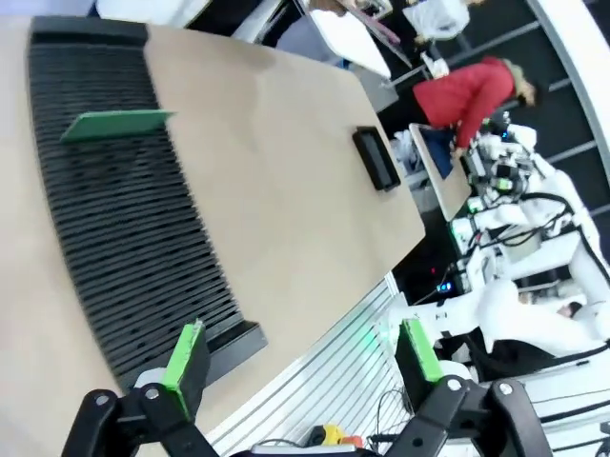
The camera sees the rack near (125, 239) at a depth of 0.329 m.
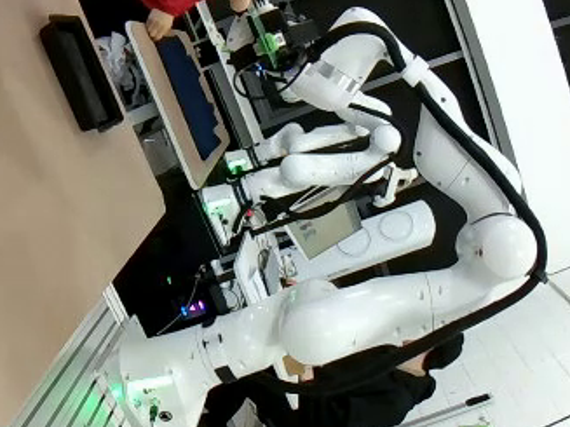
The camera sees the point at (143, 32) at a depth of 2.039 m.
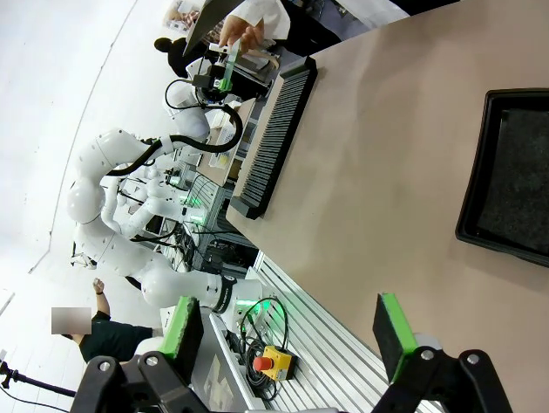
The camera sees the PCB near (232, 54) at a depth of 0.706 m.
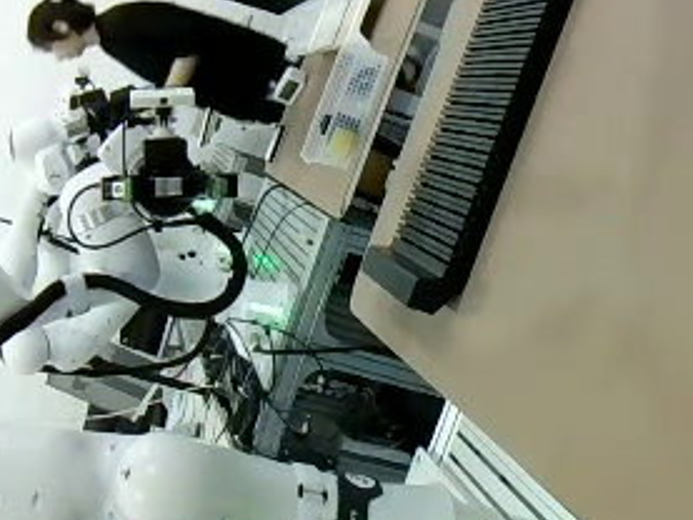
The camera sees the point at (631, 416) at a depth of 0.548 m.
